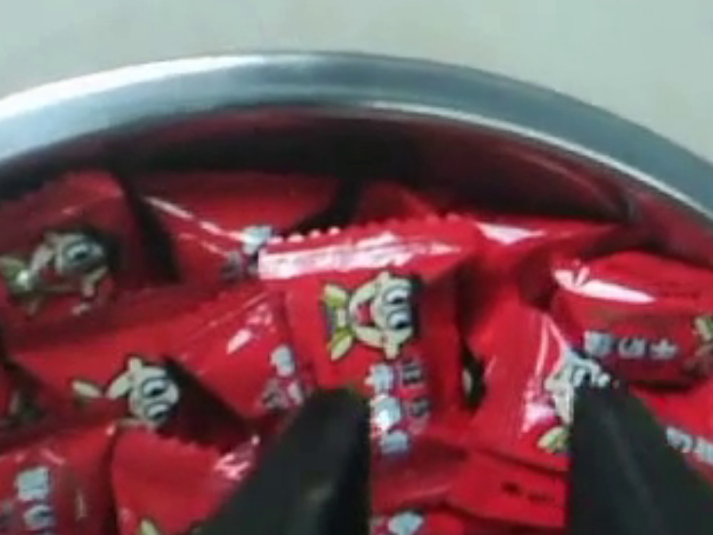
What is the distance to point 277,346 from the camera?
0.558 feet

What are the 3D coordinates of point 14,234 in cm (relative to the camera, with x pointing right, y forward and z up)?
(-4.7, 16.3, 0.5)

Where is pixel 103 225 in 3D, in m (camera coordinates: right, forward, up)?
(-0.035, 0.164, 0.006)

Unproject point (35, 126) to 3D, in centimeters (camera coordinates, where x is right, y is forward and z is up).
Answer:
(-4.2, 15.4, 1.9)

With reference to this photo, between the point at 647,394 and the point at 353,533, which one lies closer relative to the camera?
the point at 353,533

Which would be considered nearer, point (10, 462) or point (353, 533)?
point (353, 533)

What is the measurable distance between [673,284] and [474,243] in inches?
1.21

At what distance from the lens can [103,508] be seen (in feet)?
0.571

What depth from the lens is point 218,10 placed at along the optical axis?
0.628 ft

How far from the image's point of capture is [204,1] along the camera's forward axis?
191 mm

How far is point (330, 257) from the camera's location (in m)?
0.166

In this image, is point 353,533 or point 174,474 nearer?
point 353,533

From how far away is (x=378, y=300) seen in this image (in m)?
0.161

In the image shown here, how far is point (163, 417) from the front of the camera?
0.174 meters

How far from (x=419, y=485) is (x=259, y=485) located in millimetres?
77

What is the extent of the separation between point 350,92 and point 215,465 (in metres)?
0.060

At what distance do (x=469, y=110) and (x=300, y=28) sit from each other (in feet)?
0.153

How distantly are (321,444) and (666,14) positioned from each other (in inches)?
4.97

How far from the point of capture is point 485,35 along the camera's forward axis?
19.4 cm

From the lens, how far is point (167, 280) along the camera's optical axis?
17.3cm
